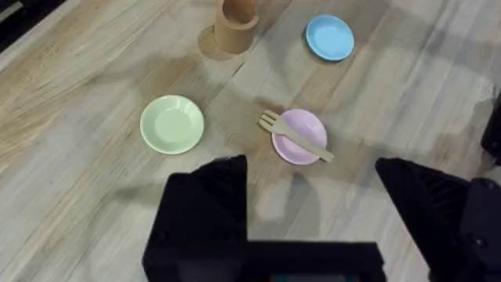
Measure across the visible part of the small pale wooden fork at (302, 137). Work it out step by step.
Physical size ~ 11.0 cm
Edges: (261, 116), (333, 154)
Apparent size = sqrt((333 - 261)**2 + (154 - 116)**2) = 81 px
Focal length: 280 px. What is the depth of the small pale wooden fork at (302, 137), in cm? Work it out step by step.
Depth = focal length * physical size / apparent size = 280 * 11.0 / 81 = 38.0 cm
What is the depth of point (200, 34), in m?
0.415
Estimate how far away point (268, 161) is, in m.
0.388
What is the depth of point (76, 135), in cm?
35.1
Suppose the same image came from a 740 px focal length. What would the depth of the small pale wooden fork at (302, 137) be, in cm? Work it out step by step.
Depth = focal length * physical size / apparent size = 740 * 11.0 / 81 = 100.5 cm
